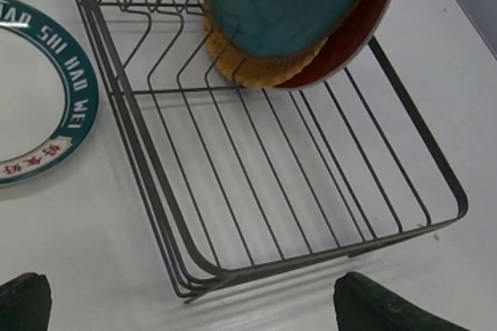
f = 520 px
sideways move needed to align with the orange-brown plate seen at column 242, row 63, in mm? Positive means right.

+36

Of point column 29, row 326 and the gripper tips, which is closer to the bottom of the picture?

point column 29, row 326

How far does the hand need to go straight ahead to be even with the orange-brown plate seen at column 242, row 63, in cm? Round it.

36

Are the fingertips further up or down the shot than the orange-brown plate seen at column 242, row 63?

down

